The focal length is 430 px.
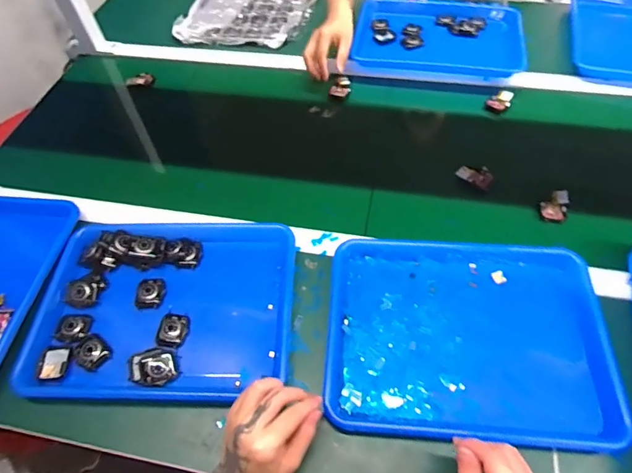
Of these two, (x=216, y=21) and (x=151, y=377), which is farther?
(x=216, y=21)

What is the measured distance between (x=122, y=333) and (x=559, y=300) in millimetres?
567

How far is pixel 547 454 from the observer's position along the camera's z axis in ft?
1.519

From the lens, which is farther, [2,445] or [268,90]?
[2,445]

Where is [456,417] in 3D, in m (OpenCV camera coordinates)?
(0.158, 0.205, 0.482)

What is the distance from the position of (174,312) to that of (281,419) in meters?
0.233

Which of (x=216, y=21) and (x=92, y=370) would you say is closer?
(x=92, y=370)

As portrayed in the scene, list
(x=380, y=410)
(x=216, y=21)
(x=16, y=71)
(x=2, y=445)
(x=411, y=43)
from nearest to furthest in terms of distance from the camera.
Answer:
1. (x=380, y=410)
2. (x=411, y=43)
3. (x=216, y=21)
4. (x=2, y=445)
5. (x=16, y=71)

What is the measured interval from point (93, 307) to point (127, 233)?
0.113m

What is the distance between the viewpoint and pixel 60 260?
0.604m

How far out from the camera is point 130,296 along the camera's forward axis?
1.936 ft

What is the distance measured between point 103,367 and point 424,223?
503mm

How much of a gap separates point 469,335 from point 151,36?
45.86 inches

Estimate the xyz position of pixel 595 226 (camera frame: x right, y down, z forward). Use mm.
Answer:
(398, -14, 609)

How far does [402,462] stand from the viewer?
469 millimetres

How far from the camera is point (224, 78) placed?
88.6 cm

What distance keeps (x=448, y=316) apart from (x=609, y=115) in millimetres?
504

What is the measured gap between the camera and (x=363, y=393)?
1.642 ft

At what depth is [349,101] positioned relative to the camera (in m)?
0.818

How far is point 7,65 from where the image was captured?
1.312 meters

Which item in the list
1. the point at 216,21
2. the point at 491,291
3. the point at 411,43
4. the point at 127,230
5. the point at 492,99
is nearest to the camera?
the point at 491,291

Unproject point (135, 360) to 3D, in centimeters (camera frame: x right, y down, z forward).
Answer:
(-22.1, 15.3, 52.4)

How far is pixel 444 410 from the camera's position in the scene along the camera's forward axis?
0.488 metres
